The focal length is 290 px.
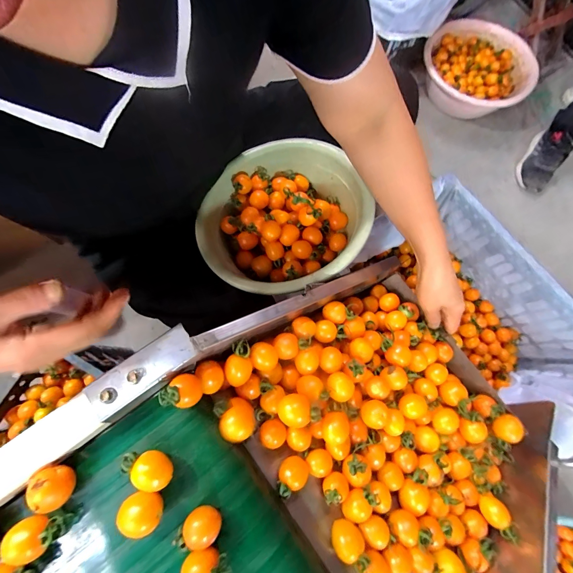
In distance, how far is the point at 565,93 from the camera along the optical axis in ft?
3.334

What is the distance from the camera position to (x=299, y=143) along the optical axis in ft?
1.501

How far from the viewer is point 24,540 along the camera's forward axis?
230 mm

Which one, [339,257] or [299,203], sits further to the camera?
[299,203]

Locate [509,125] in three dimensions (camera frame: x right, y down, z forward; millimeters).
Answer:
(793, -573, 1018)

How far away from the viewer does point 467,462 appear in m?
0.375

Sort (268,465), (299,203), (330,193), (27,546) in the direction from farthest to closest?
(330,193)
(299,203)
(268,465)
(27,546)

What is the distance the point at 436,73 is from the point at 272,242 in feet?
3.073

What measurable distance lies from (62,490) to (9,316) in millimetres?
154

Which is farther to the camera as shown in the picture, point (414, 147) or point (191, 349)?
point (414, 147)

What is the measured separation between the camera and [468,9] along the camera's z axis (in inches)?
47.53

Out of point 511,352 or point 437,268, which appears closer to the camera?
point 437,268

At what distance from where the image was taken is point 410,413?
0.365m

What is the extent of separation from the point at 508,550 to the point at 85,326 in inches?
21.19

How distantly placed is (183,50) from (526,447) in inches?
23.67

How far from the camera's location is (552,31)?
42.23 inches

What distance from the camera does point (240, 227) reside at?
0.465 metres

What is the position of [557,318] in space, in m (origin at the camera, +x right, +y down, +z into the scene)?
(0.543, 0.064, 0.574)

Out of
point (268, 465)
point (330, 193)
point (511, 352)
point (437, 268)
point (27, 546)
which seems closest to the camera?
point (27, 546)

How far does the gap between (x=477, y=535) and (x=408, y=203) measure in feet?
1.336

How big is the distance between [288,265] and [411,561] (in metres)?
0.364

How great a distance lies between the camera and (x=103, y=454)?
0.264 meters

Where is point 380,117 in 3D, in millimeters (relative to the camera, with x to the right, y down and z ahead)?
(104, -187, 318)
